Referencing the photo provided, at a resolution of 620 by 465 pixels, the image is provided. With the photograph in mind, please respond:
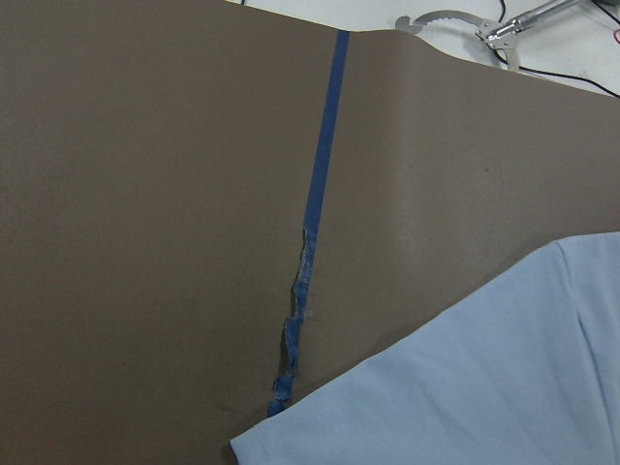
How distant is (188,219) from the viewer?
273 millimetres

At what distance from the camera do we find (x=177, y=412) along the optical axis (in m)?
0.221

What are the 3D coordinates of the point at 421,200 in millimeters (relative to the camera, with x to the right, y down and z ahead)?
(76, -24, 308)

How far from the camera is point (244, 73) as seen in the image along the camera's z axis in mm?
338

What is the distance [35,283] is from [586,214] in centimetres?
36.0

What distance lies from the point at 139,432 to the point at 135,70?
0.242 metres

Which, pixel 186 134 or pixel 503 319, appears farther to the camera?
pixel 186 134

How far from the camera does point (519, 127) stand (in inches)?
14.12

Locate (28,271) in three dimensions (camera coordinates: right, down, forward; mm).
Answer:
(-152, 20, 242)

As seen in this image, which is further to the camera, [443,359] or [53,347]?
[443,359]

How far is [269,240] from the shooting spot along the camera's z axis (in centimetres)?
27.5

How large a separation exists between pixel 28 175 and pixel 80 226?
49mm

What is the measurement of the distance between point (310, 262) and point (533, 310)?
14.1 cm

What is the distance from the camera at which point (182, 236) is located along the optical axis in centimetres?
26.7

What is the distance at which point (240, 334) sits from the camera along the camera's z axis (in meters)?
0.245

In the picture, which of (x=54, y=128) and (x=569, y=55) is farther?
(x=569, y=55)

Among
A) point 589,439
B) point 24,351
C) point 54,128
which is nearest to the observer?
point 24,351

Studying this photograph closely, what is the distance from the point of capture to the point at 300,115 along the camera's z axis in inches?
12.88

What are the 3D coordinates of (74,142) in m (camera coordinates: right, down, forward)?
(-0.150, -0.059, 0.286)

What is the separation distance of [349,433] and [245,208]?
14.3 centimetres

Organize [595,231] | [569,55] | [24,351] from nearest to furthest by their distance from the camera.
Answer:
[24,351] → [595,231] → [569,55]

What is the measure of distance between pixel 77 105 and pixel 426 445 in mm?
298

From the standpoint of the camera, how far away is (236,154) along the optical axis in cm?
30.2
